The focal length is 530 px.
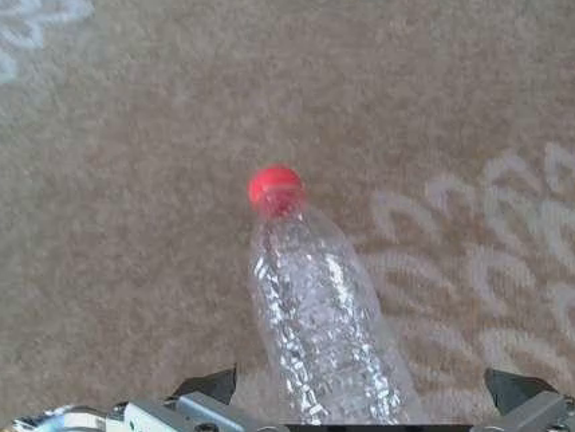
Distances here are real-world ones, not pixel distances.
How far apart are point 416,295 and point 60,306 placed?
21.2cm

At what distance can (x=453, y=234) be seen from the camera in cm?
33.1

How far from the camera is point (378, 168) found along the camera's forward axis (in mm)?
369

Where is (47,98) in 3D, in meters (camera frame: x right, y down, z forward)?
(-0.187, -0.091, 0.439)

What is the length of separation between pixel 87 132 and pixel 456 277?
0.285m

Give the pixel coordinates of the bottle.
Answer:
(318, 315)

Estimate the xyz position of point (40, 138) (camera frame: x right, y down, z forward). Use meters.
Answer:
(-0.181, -0.056, 0.411)

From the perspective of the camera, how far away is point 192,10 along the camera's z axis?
498mm

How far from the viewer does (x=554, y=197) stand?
0.344 metres

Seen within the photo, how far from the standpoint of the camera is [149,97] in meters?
0.427

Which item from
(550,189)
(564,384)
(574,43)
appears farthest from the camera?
(574,43)

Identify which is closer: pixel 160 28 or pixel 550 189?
pixel 550 189

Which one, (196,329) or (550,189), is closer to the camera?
(196,329)

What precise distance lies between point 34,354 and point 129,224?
0.097 m

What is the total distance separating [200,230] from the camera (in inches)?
13.68

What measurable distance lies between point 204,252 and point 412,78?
221 millimetres

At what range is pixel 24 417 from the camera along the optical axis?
25.7 centimetres

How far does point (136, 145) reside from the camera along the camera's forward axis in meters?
0.396
